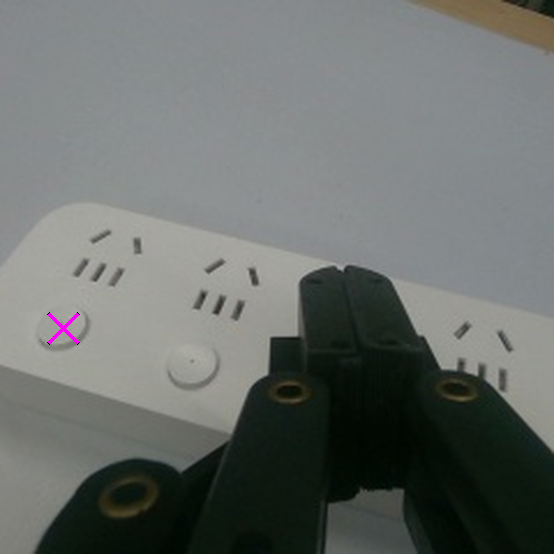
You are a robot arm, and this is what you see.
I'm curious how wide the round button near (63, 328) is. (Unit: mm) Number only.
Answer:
14
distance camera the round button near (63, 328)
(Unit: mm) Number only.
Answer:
147
